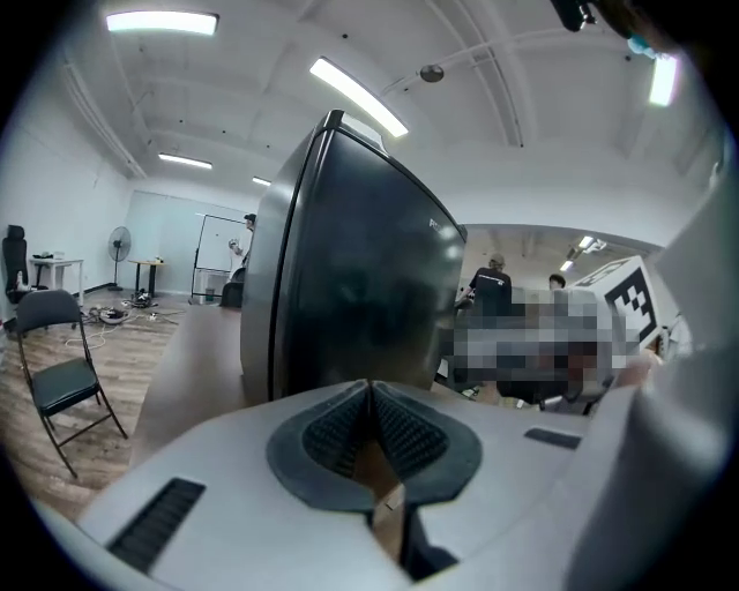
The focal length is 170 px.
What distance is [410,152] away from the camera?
109.34 inches

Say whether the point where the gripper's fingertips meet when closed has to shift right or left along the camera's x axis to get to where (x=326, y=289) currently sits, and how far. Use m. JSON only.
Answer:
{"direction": "left", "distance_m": 0.048}

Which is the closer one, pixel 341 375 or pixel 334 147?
pixel 334 147

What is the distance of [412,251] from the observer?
0.780 ft

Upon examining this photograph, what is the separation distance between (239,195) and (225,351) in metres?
5.136

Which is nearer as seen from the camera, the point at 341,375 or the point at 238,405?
the point at 341,375

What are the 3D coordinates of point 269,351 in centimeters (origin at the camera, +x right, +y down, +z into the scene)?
(-10.6, 6.0, 16.5)

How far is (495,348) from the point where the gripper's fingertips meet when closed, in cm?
9.5

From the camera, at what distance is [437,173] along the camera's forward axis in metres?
2.618

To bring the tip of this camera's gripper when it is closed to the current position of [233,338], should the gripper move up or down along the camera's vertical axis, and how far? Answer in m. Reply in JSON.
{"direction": "down", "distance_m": 0.129}

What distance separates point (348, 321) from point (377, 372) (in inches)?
4.10

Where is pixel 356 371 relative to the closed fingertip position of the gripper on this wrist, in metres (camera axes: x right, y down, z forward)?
(-0.025, 0.042, 0.096)

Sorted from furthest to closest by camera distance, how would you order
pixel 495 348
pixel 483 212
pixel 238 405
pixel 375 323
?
pixel 483 212
pixel 238 405
pixel 375 323
pixel 495 348

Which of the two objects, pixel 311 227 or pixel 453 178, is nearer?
pixel 311 227

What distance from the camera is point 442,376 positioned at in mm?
1456

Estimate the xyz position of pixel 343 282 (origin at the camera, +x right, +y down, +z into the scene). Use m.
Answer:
(-0.026, -0.012, 0.170)

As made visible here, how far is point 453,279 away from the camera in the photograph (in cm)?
37.9

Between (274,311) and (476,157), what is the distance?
3.432 meters

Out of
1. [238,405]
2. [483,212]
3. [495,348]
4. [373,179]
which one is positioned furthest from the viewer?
[483,212]

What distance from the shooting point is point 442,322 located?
0.384m

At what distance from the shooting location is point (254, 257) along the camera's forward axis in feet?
0.911

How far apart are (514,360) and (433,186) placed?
11.194 feet

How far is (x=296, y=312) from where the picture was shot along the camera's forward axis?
146mm

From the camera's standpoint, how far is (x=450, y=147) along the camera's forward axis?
2351mm

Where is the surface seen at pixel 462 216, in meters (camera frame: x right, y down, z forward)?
(1.422, -1.207, 2.366)

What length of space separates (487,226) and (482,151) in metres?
1.278

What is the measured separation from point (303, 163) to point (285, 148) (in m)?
4.747
